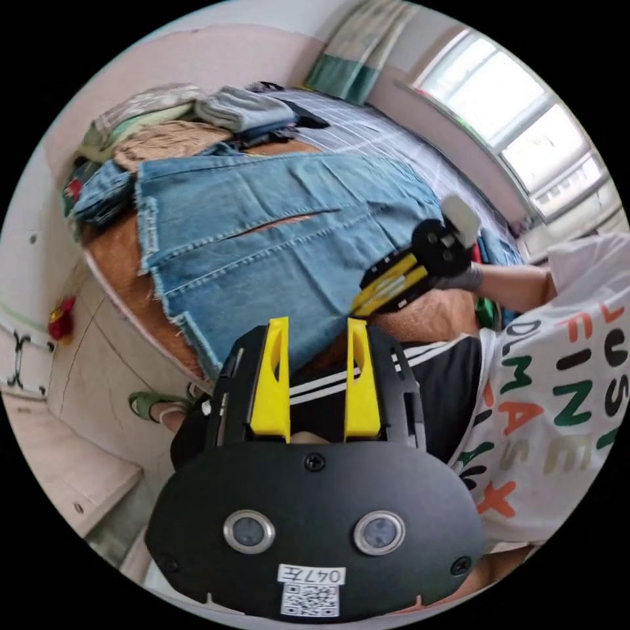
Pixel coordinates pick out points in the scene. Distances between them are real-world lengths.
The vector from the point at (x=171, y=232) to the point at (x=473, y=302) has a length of 153 cm.
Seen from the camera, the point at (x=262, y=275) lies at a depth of 50 cm.
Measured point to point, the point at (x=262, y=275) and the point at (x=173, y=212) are 40 cm apart.
